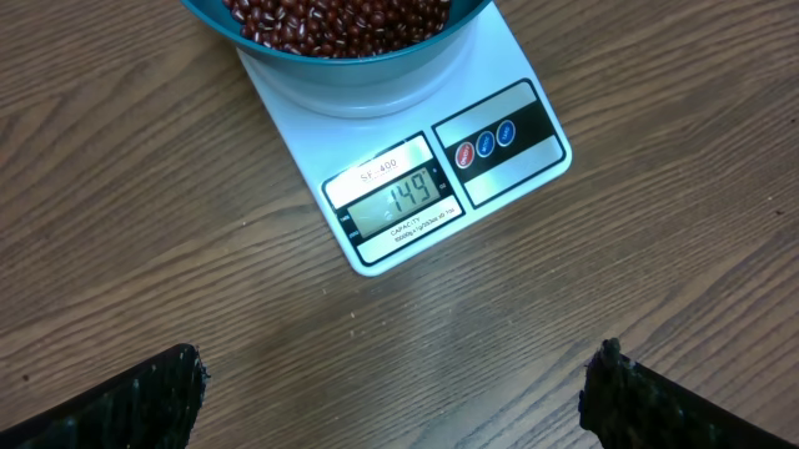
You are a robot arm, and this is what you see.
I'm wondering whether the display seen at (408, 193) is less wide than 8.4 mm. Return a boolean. False
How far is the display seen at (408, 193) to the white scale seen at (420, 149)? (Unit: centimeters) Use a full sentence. The straight-line distance between the display seen at (408, 193) and the white scale seen at (420, 149) is 2.7 cm.
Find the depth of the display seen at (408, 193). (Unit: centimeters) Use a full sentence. From the lens, the display seen at (408, 193) is about 23.7 cm away.
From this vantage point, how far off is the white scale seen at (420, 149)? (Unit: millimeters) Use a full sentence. The estimated depth of the white scale seen at (420, 149) from the camera is 237 mm.
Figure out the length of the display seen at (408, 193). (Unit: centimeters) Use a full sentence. The longest side of the display seen at (408, 193) is approximately 5.1 cm.
